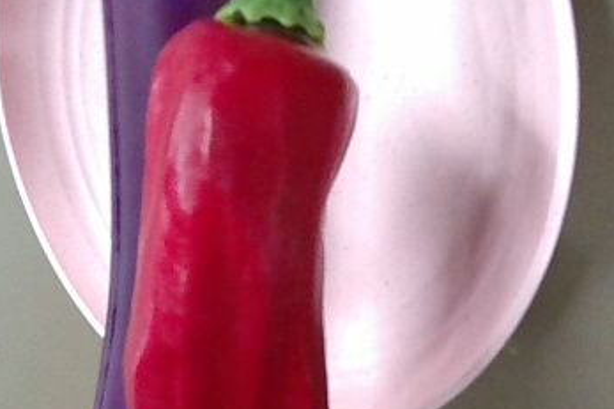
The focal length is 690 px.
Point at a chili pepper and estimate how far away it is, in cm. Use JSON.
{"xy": [253, 110], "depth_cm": 9.5}
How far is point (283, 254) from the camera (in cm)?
10.4
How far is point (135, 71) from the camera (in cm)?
15.7
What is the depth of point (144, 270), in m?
0.105
